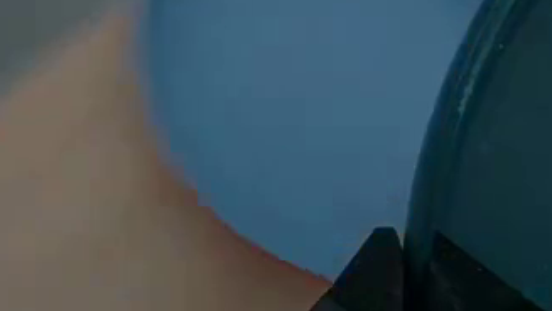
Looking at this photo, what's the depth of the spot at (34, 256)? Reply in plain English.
From where the picture was taken, the spot at (34, 256) is about 8.0 in away.

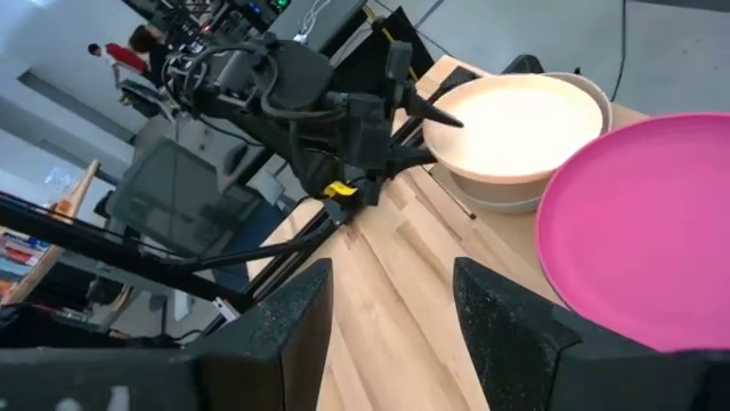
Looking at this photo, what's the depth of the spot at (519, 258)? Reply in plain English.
From where the picture was taken, the spot at (519, 258) is about 22.0 in away.

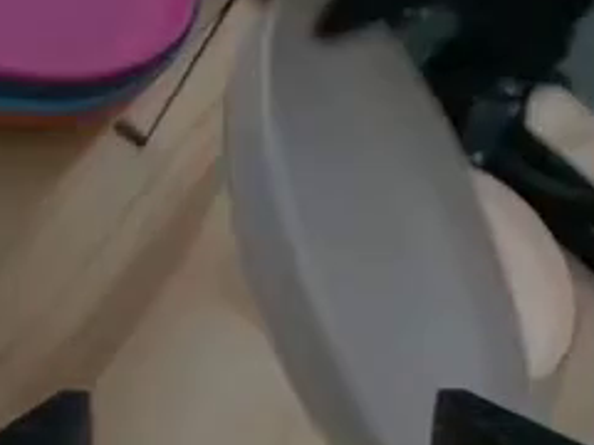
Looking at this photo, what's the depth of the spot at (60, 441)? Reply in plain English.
From where the picture was taken, the spot at (60, 441) is about 3.3 in away.

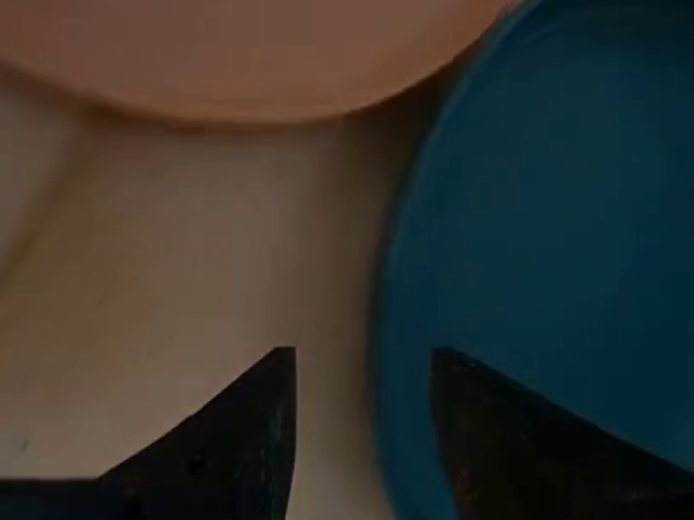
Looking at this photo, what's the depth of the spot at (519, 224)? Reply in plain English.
From where the picture was taken, the spot at (519, 224) is about 7.0 in away.

